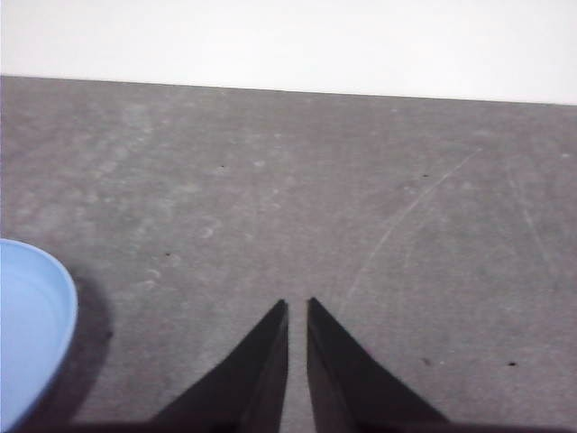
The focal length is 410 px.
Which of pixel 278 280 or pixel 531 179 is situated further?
pixel 531 179

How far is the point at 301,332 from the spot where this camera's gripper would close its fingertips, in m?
0.151

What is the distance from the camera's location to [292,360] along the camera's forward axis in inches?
9.82

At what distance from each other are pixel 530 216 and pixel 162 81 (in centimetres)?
57.8

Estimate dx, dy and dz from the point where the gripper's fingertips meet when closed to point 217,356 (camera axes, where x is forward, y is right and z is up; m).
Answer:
(0.125, -0.048, -0.056)

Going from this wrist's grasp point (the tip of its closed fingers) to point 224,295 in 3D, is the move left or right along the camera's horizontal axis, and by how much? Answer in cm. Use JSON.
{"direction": "left", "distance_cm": 5.2}

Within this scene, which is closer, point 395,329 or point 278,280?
point 395,329

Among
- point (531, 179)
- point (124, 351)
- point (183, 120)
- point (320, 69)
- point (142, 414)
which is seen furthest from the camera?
point (320, 69)

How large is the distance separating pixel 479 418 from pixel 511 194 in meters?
0.279

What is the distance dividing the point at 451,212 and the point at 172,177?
28.5 cm

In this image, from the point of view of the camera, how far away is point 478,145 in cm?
53.7

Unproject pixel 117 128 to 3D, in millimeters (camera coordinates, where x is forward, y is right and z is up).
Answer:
(527, -230, 112)

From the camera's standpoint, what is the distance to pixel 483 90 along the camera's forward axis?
26.81 inches

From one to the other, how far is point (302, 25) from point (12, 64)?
0.481 metres

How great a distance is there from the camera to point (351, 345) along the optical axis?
9.2 centimetres

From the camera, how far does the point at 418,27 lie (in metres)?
0.630

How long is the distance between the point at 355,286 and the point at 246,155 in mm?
238

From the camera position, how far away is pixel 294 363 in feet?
0.810

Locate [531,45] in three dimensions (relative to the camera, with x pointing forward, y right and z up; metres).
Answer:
(0.640, 0.370, 0.266)

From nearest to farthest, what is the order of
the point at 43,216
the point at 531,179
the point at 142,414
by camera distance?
1. the point at 142,414
2. the point at 43,216
3. the point at 531,179

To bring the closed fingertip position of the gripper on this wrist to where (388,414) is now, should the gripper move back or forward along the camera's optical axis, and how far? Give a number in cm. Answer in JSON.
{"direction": "back", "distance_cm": 5.5}

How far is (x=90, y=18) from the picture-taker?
630 mm

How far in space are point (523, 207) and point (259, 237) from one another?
10.62 inches

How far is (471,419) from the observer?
22.2 centimetres

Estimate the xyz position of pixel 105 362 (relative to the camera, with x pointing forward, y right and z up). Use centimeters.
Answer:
(24.1, -11.2, -8.7)

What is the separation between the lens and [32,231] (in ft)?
1.116

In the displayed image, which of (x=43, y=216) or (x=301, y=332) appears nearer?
(x=301, y=332)
